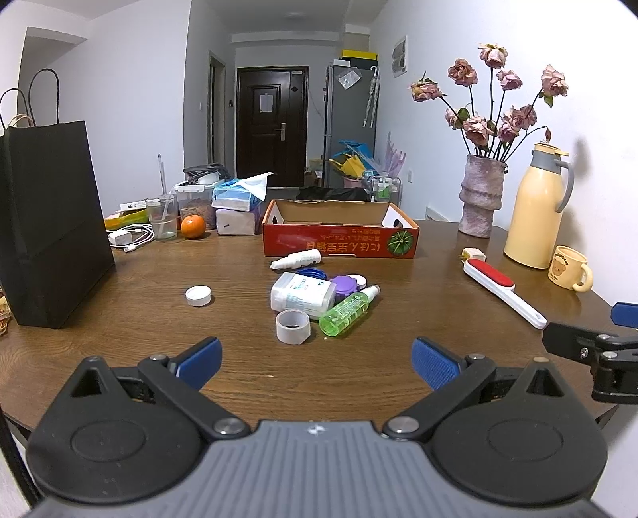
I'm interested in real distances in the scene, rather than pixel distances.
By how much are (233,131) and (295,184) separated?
1415 millimetres

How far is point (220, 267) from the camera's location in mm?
571

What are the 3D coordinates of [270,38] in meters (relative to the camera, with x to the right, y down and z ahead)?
(-0.736, -3.611, 3.671)

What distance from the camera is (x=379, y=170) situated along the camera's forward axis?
247.1 cm

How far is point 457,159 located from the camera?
4.604 ft

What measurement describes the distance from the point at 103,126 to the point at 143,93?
0.602m

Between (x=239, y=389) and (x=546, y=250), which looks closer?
(x=239, y=389)

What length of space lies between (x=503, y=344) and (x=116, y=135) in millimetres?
3474

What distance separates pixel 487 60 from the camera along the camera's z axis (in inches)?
20.42

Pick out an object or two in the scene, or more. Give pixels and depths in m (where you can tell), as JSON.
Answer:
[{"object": "white cap", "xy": [198, 296], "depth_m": 0.444}, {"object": "white spray bottle", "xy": [298, 259], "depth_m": 0.566}, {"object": "purple lid", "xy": [345, 285], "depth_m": 0.477}, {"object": "black paper bag", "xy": [48, 226]}, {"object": "tape roll", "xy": [292, 327], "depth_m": 0.372}, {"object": "green spray bottle", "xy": [347, 310], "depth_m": 0.405}]

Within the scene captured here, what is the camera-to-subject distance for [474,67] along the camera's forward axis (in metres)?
1.077

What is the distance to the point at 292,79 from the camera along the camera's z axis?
13.783 feet

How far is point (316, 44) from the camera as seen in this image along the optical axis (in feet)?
12.762

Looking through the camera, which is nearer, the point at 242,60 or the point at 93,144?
the point at 93,144

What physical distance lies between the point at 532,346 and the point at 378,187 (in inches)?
77.91

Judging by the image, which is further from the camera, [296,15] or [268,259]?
[296,15]

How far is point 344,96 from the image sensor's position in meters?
2.890

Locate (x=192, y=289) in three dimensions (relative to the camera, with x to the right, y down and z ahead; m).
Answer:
(-0.206, 0.038, 0.461)
